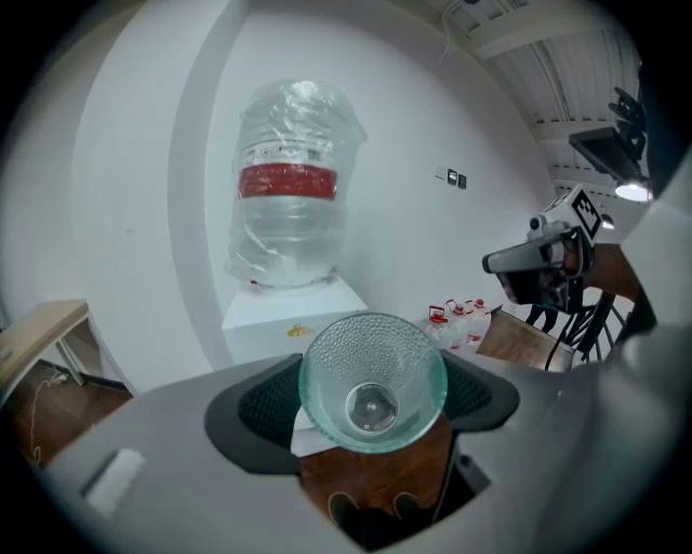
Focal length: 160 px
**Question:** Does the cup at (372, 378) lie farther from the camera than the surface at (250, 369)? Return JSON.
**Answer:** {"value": true}

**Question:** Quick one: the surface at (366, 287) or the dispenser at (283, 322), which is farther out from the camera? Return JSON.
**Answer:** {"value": "surface at (366, 287)"}

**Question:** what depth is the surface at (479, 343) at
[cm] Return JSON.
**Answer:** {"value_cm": 122}

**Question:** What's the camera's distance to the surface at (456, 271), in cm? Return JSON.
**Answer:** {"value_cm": 114}

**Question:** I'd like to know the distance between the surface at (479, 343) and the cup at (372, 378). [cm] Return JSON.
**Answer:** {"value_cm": 175}

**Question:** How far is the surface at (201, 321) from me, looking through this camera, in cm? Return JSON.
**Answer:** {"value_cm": 41}

